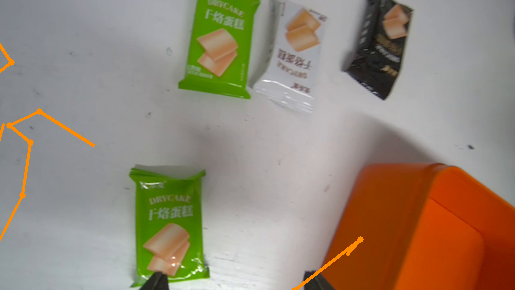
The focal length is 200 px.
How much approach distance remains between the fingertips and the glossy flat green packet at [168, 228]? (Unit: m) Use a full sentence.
In the gripper's forward direction, the gap from the tips to the glossy flat green packet at [168, 228] measures 0.043 m.
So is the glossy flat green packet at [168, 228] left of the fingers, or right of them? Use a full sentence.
Relative to the gripper, the glossy flat green packet at [168, 228] is on the left.
